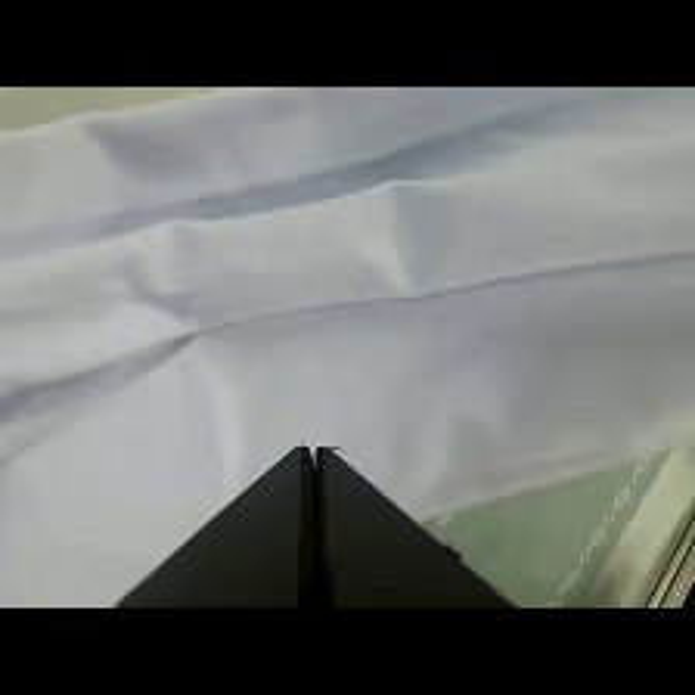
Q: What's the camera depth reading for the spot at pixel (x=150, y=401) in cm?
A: Approx. 28.0 centimeters.
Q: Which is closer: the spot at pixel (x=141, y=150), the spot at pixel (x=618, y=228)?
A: The spot at pixel (x=141, y=150).
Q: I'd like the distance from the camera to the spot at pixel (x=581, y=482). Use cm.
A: Approx. 44.7 centimeters.
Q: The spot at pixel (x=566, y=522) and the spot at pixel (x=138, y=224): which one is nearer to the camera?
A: The spot at pixel (x=138, y=224).
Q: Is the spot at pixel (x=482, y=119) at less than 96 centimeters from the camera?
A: Yes.
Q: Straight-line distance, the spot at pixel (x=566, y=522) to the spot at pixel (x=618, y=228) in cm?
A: Approx. 18.1 centimeters.
